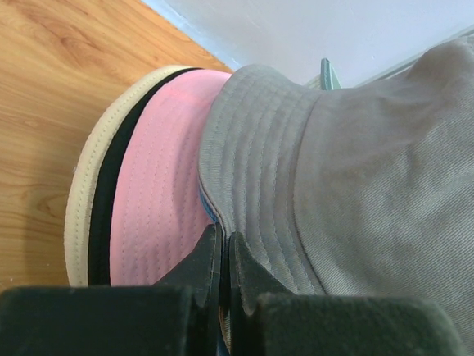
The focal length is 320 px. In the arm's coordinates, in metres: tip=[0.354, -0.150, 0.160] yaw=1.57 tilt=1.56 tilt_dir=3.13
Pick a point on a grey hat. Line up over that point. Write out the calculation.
Grey hat: at (350, 189)
Where the gripper would land: (59, 306)
Gap right in the image ≈ 0.019 m
Gap up in the image ≈ 0.012 m
Image right, in the arm's axes = (cos(yaw), sin(yaw)) = (cos(1.57), sin(1.57)) = (0.001, 1.000)
Image up, in the arm's axes = (-sin(yaw), cos(yaw)) = (-1.000, 0.001)
Move = gap right × image right + gap up × image up = 0.019 × (0.001, 1.000) + 0.012 × (-1.000, 0.001) = (-0.012, 0.019) m
Target = tip + move = (0.354, -0.150) + (-0.012, 0.019) = (0.342, -0.131) m
Length of the move = √((-0.012)² + 0.019²) = 0.022 m
Lined up already (within 0.02 m)? 0.022 ≥ 0.02, so no
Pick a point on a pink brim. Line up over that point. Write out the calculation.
Pink brim: at (160, 218)
Where the gripper would land: (59, 306)
Gap right in the image ≈ -0.019 m, ignoring height (the point only appears right of the landing spot because of the viewpoint)
Gap up in the image ≈ 0.012 m
Image right, in the arm's axes = (cos(yaw), sin(yaw)) = (cos(1.57), sin(1.57)) = (0.001, 1.000)
Image up, in the arm's axes = (-sin(yaw), cos(yaw)) = (-1.000, 0.001)
Move = gap right × image right + gap up × image up = -0.019 × (0.001, 1.000) + 0.012 × (-1.000, 0.001) = (-0.012, -0.019) m
Target = tip + move = (0.354, -0.150) + (-0.012, -0.019) = (0.342, -0.169) m
Length of the move = √((-0.012)² + (-0.019)²) = 0.022 m
Lined up already (within 0.02 m)? 0.022 ≥ 0.02, so no
